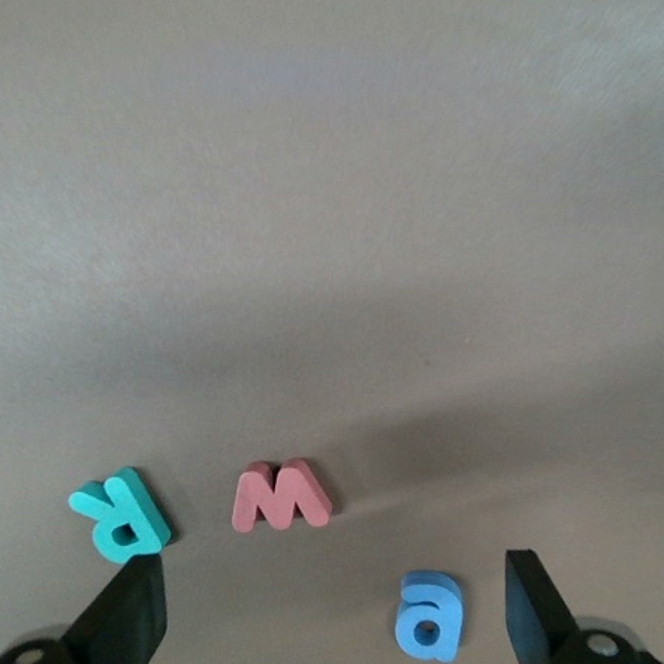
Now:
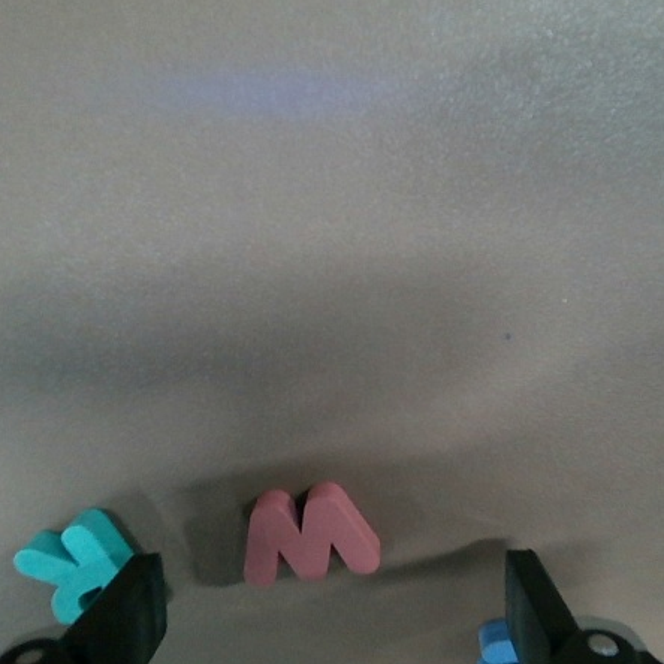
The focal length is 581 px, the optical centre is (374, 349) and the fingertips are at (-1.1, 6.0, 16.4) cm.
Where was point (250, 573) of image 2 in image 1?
[236, 521]
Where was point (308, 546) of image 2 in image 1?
[279, 503]
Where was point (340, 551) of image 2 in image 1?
[301, 508]
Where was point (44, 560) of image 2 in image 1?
[89, 500]
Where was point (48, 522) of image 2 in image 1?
[94, 475]
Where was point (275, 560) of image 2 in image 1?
[255, 512]
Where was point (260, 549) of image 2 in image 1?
[244, 503]
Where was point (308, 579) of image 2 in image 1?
[278, 528]
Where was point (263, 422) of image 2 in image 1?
[254, 411]
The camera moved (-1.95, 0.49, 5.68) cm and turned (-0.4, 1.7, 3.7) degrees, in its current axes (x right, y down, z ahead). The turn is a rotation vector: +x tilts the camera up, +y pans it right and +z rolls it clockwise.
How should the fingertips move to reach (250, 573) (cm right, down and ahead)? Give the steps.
In image 1: (236, 521)
Lens distortion: small
With the camera's turn undone = (236, 521) rotated by (0.4, -1.7, -3.7) degrees = (229, 527)
Disparity in y = 527 − 573 = -46 px
Pixels from centre = 527 − 349 = 178 px
Depth = (focal length × move down − pixels from centre × move ahead) ÷ disparity = (581 × 0.49 − 178 × 5.68) ÷ (-46) = (284.69 − 1011.04) ÷ (-46) = -726.35 ÷ (-46) = 15.8 cm
Right of the camera = (x − centre x) × depth ÷ focal length = (250 − 374) × 15.8 ÷ 581 = -3.4 cm
Down from the camera = (y − centre y) × depth ÷ focal length = (573 − 349) × 15.8 ÷ 581 = 6.1 cm
Offset = (right, down, depth) − fingertips = (-3.4, 6.1, 15.8) − (-1.1, 6.0, 16.4) = (-2.3, 0.1, -0.6) cm
Between the fingers? maybe
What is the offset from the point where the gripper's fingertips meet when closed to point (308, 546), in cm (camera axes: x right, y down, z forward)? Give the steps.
In image 1: (279, 503)
Lens distortion: small
With the camera's turn undone = (279, 503) rotated by (0.4, -1.7, -3.7) degrees = (271, 506)
Disparity in y = 506 − 546 = -40 px
Pixels from centre = 506 − 349 = 157 px
Depth = (focal length × move down − pixels from centre × move ahead) ÷ disparity = (581 × 0.49 − 157 × 5.68) ÷ (-40) = (284.69 − 891.76) ÷ (-40) = -607.07 ÷ (-40) = 15.2 cm
Right of the camera = (x − centre x) × depth ÷ focal length = (308 − 374) × 15.2 ÷ 581 = -1.7 cm
Down from the camera = (y − centre y) × depth ÷ focal length = (546 − 349) × 15.2 ÷ 581 = 5.2 cm
Offset = (right, down, depth) − fingertips = (-1.7, 5.2, 15.2) − (-1.1, 6.0, 16.4) = (-0.6, -0.8, -1.2) cm
Between the fingers? yes
